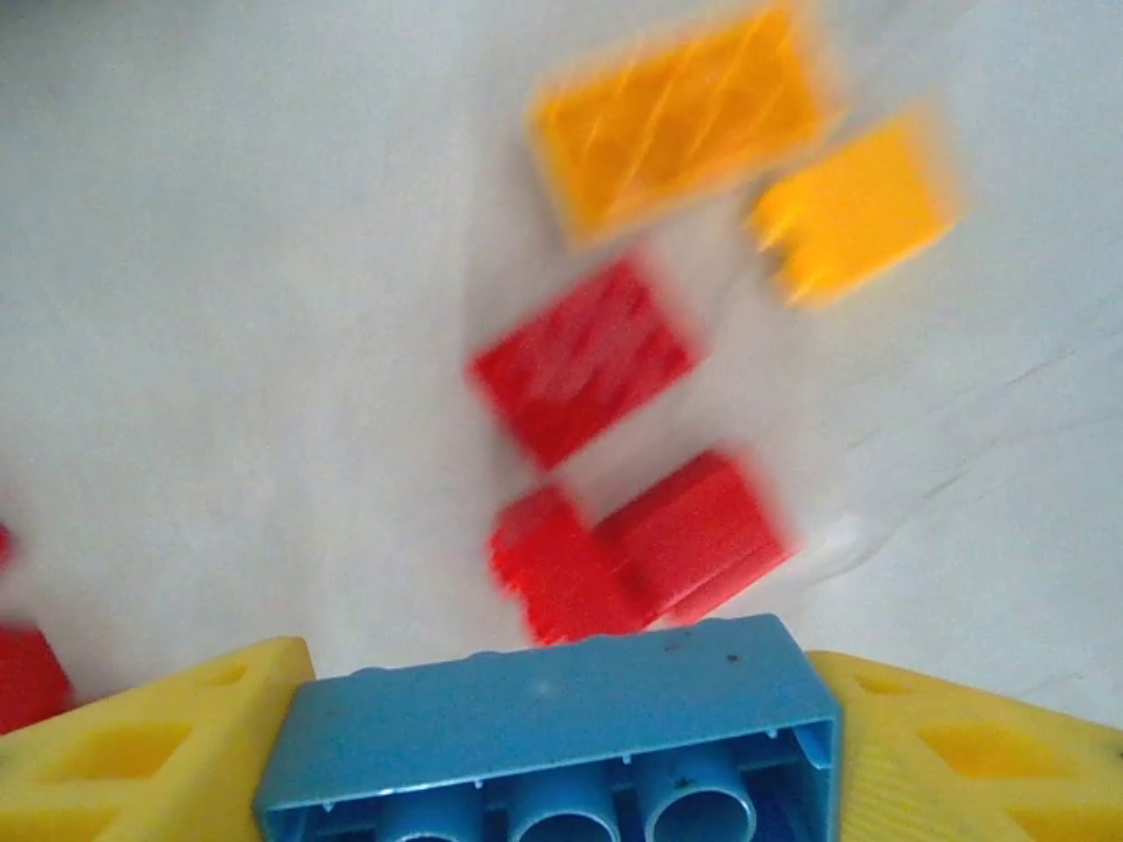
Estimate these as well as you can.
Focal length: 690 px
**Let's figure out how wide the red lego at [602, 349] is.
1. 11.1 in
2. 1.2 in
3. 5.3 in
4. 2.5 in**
2

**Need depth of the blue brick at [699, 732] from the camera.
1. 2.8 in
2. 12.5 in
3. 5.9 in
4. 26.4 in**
1

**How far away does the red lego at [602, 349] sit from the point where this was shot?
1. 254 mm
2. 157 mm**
2

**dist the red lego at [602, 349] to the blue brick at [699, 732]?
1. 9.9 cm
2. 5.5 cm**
1

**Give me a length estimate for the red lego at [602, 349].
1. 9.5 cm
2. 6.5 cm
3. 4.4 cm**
3

